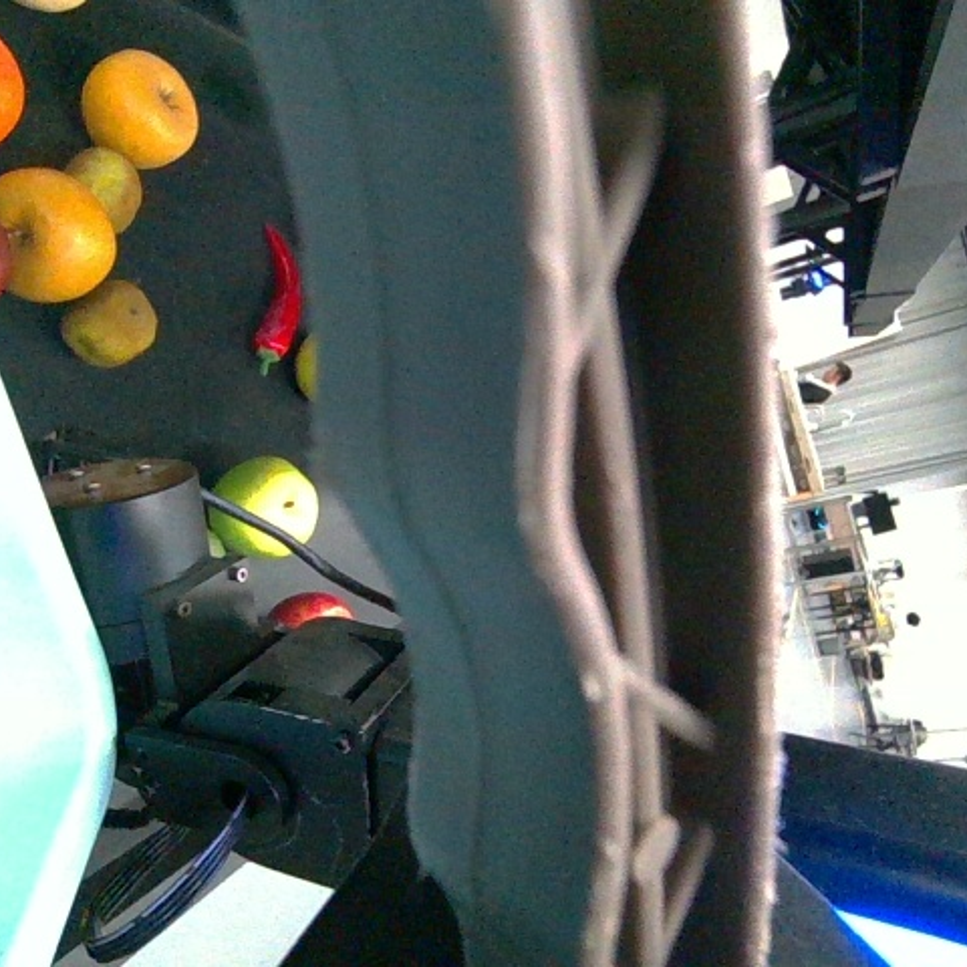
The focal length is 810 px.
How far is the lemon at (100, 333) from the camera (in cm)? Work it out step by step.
Real size ~ 5.9 cm
Edge pixels: (75, 352), (147, 300)
Apparent size = sqrt((147 - 75)**2 + (352 - 300)**2) = 89 px
Distance = focal length * real size / apparent size = 810 * 5.9 / 89 = 53.7 cm
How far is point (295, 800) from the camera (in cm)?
21.4
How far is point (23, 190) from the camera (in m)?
0.465
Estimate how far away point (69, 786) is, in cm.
20.1
